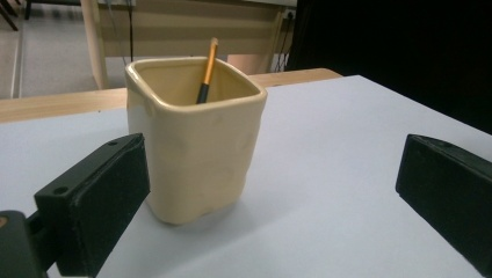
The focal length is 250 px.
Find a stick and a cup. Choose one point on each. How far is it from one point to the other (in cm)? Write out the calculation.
Stick: pixel (208, 71), depth ≈ 21.6 cm
Cup: pixel (194, 144), depth ≈ 15.8 cm
Difference across the image ≈ 6.2 cm
Depth difference = 21.6 - 15.8 = 5.8 cm
Total distance = sqrt(difference across the image^2 + depth difference^2) = sqrt(6.2^2 + 5.8^2) = 8.5 cm
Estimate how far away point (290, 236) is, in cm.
21.9
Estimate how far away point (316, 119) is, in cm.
40.6
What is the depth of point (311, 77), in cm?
63.0
